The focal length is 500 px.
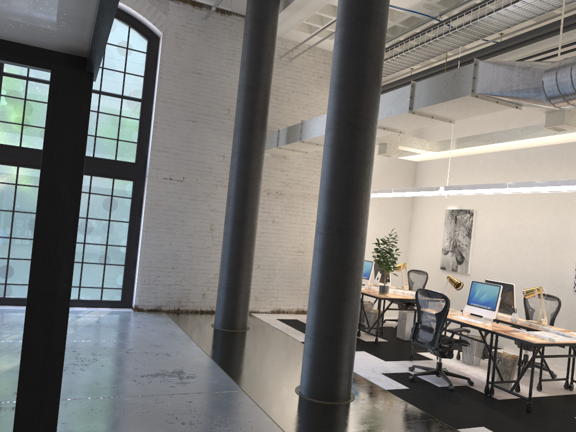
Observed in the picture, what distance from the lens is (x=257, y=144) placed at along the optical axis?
7728mm

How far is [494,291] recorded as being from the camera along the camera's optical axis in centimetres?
615

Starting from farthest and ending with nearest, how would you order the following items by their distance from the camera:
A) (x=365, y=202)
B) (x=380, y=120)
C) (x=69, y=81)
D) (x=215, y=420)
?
(x=380, y=120), (x=365, y=202), (x=215, y=420), (x=69, y=81)

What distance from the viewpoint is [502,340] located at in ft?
27.3

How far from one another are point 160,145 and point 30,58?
259 inches

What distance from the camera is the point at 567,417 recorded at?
5.11 m

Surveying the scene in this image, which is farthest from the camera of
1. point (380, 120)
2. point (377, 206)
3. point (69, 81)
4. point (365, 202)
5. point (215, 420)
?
point (377, 206)

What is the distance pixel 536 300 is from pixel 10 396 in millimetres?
5851

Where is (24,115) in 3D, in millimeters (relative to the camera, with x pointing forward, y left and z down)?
(7924, 4187, -1718)

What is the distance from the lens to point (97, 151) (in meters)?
8.40

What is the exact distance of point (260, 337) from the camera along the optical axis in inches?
290

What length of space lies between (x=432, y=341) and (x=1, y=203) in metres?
6.72

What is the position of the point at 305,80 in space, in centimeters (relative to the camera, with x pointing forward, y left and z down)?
(962, -34, -276)

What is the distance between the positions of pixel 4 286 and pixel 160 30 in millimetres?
4878

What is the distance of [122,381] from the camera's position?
4.87m

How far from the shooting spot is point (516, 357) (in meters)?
5.95

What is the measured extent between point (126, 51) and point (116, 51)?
0.17 metres

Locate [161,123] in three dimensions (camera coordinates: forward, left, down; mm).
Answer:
(8511, 2155, -1711)

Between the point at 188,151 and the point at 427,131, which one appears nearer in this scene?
the point at 188,151

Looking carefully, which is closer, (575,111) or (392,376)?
(575,111)

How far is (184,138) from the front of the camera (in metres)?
8.68

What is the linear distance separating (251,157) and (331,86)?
2849mm

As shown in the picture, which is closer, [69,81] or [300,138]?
[69,81]
